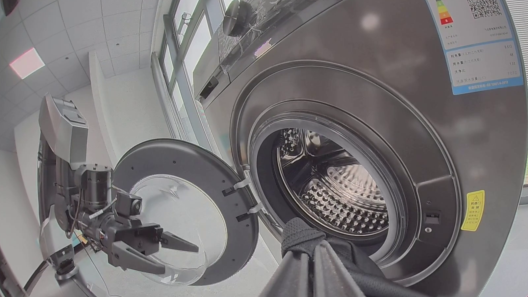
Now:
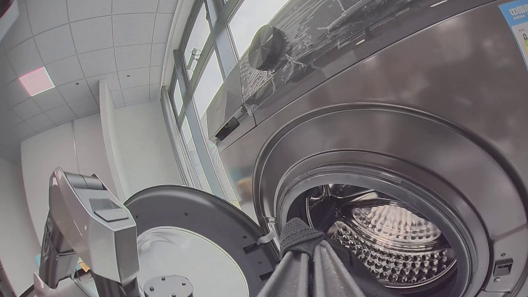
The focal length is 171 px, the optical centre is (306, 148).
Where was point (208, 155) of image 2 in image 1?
[199, 119]
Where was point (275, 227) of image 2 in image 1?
[250, 173]
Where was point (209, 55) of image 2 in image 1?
[199, 19]
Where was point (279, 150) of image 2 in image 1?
[248, 102]
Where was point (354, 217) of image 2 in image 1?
[329, 175]
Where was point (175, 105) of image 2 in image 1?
[166, 71]
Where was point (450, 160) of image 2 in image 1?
[368, 107]
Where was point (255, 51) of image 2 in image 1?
[227, 20]
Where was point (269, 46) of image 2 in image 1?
[236, 17]
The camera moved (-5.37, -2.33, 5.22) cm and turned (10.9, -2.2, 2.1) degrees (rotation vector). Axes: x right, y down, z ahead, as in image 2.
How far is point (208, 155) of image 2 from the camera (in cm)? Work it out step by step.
Same point in image 1: (199, 119)
Lens distortion: too large to triangulate
Estimated depth ≈ 224.4 cm
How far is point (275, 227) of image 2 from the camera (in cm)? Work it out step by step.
Same point in image 1: (250, 173)
Lens distortion: small
With the camera's turn undone = (250, 173) rotated by (-10.9, 2.2, -2.1) degrees = (256, 209)
Parallax in x = 256 - 275 = -19 px
Pixels from centre = 256 - 306 = -50 px
Depth = (focal length · move right - pixels from centre · move ahead) / parallax = (171 · (-5.37) - (-50) · 5.22) / (-19) = (-918.27 - (-261)) / (-19) = -657.27 / (-19) = 34.6 cm
